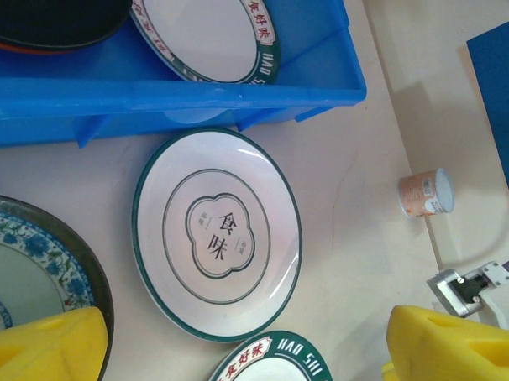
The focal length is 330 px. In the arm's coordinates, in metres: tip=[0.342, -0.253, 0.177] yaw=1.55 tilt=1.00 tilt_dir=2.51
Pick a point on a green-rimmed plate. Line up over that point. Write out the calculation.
Green-rimmed plate: pixel (217, 232)
Spot straight below the gripper: (78, 314)
Gap right in the picture ~ 0.104 m
Gap up in the picture ~ 0.066 m
Picture right, in the arm's axes = (cos(yaw), sin(yaw)) = (cos(1.55), sin(1.55)) = (0.021, 1.000)
Picture up, in the arm's axes = (-sin(yaw), cos(yaw)) = (-1.000, 0.021)
Move = gap right * picture right + gap up * picture up = 0.104 * (0.021, 1.000) + 0.066 * (-1.000, 0.021) = (-0.064, 0.105) m
Target = tip + move = (0.342, -0.253) + (-0.064, 0.105) = (0.278, -0.148) m
Distance to move = sqrt((-0.064)**2 + 0.105**2) = 0.123 m
Lined up already (within 0.02 m)? 0.123 >= 0.02, so no
